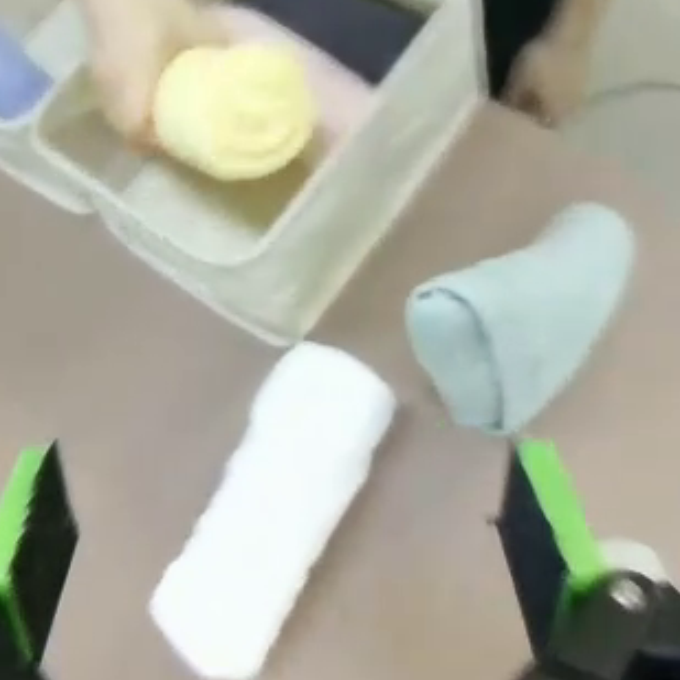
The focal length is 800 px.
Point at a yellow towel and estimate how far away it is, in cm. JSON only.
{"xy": [236, 115], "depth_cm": 49.8}
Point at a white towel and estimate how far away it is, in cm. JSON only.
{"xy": [320, 414], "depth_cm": 48.8}
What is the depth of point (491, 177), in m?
0.61
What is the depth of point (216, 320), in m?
0.61
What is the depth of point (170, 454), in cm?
57.8
